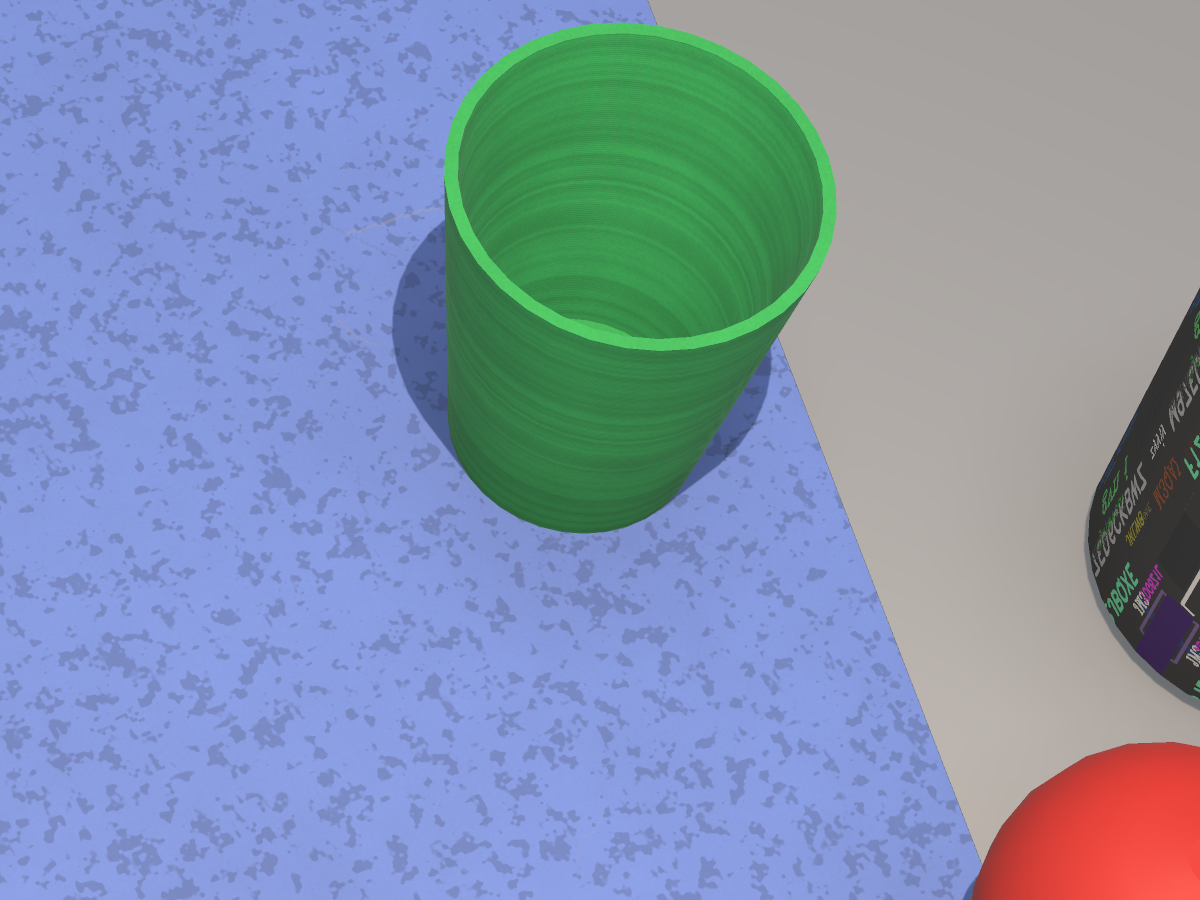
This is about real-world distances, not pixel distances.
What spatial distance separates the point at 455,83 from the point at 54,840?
0.231m

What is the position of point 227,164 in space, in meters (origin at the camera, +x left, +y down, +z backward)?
(0.091, -0.070, -0.950)

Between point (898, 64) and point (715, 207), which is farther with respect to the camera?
point (898, 64)

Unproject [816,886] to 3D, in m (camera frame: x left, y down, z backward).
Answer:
(-0.049, 0.098, -0.873)

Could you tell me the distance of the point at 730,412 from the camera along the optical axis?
935 mm

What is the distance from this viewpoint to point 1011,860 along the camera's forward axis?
82.1 cm

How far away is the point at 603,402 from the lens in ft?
2.768

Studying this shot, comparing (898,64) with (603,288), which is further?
(898,64)

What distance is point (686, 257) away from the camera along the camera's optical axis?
2.981ft

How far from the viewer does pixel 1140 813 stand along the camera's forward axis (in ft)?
2.654

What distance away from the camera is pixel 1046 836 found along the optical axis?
815 mm

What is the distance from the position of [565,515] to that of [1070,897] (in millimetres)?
163

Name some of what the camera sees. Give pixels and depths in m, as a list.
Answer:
- cup [625, 241]: 0.914 m

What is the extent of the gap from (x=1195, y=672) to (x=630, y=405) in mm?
155

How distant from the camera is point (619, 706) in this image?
0.889 m

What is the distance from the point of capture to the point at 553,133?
34.70 inches

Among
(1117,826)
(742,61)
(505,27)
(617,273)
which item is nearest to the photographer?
(1117,826)

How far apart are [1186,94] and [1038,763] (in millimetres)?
204
